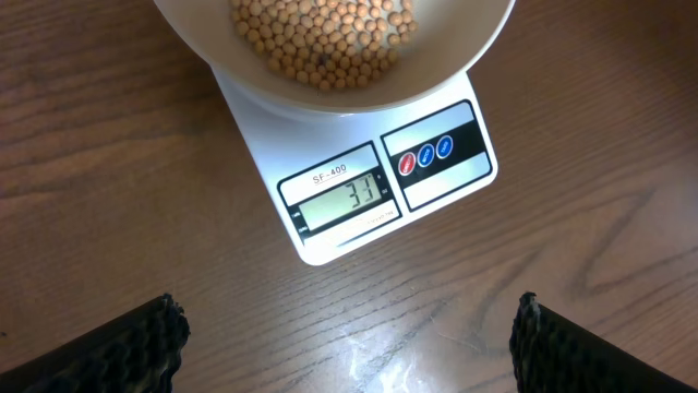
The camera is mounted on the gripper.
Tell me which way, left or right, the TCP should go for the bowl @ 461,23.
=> Right.
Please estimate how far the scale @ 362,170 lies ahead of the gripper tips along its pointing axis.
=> 145 millimeters.
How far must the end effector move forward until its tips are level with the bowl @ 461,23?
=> 130 millimeters.
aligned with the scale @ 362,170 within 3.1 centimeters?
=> Yes.
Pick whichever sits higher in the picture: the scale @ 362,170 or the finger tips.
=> The scale @ 362,170.
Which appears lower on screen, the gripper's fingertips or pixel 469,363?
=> Pixel 469,363.
